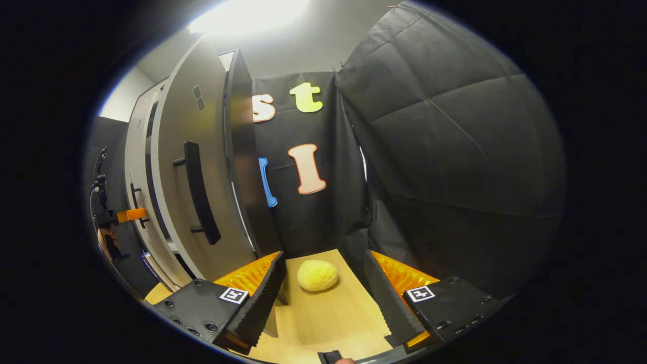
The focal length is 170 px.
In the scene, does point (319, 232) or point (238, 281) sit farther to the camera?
point (319, 232)

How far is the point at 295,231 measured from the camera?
0.909 metres

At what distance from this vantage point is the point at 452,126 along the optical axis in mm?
310

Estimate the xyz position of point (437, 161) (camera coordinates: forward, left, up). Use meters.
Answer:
(0.397, -0.339, 0.084)

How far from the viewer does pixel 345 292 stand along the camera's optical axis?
1.548ft

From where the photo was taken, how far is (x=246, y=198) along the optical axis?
0.378m

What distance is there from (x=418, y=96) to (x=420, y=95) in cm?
1.1

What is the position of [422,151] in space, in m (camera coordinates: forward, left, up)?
(0.448, -0.315, 0.124)

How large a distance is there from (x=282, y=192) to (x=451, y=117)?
861 mm

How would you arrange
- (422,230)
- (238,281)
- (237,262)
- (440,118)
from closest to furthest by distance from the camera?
(238,281), (237,262), (440,118), (422,230)

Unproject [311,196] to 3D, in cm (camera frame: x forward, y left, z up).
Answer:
(93.0, 7.5, -7.2)

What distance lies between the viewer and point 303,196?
918mm

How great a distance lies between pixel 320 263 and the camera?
0.578 meters

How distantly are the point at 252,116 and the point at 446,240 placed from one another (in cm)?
95.6

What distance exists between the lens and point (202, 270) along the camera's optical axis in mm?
131

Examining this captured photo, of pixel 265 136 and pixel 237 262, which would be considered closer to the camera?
pixel 237 262

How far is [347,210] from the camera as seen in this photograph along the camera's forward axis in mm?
962

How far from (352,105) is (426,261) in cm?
98.0

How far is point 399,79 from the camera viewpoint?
0.413 meters

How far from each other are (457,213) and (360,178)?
611 millimetres

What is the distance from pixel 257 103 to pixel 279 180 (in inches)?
22.46

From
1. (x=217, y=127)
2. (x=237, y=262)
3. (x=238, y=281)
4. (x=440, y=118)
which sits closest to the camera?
(x=238, y=281)
